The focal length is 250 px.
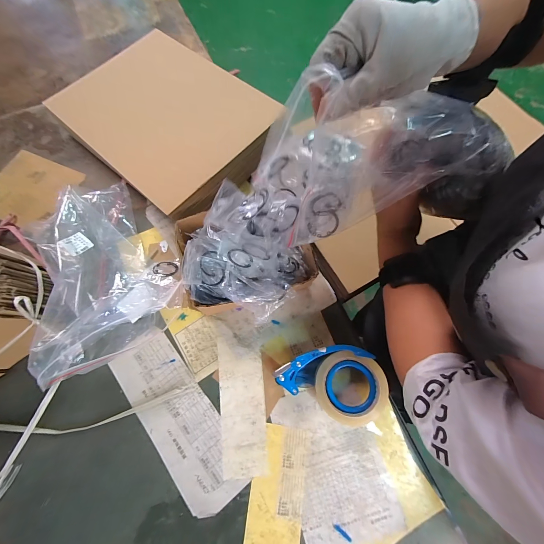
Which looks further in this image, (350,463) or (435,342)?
(350,463)

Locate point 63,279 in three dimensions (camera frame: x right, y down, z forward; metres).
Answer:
(-0.325, 0.012, 0.396)

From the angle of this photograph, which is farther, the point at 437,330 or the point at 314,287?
the point at 314,287

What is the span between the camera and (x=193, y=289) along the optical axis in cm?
37.1

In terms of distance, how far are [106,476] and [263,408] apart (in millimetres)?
260

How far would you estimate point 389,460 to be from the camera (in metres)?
0.391

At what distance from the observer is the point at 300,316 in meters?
0.461

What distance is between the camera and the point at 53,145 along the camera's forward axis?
59.7 centimetres

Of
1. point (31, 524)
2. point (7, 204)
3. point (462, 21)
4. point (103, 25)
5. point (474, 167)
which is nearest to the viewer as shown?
point (462, 21)

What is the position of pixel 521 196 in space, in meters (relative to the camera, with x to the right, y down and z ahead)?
(0.178, -0.054, 0.181)

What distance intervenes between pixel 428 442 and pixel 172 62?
81.2 cm

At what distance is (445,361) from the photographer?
0.833ft

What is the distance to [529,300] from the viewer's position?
0.497ft

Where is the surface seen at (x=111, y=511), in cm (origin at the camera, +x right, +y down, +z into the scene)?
(-23.9, 35.7, 37.9)

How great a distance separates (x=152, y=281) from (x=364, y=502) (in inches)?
18.73

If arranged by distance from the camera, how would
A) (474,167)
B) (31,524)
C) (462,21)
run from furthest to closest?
(31,524) > (474,167) > (462,21)

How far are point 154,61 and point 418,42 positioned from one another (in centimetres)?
63.2

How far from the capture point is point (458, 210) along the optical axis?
1.014 feet

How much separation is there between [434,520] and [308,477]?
0.620 ft

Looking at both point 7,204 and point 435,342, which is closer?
point 435,342

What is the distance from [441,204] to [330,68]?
0.230 meters

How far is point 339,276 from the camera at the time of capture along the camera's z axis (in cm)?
60.3

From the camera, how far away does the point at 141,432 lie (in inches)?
16.29
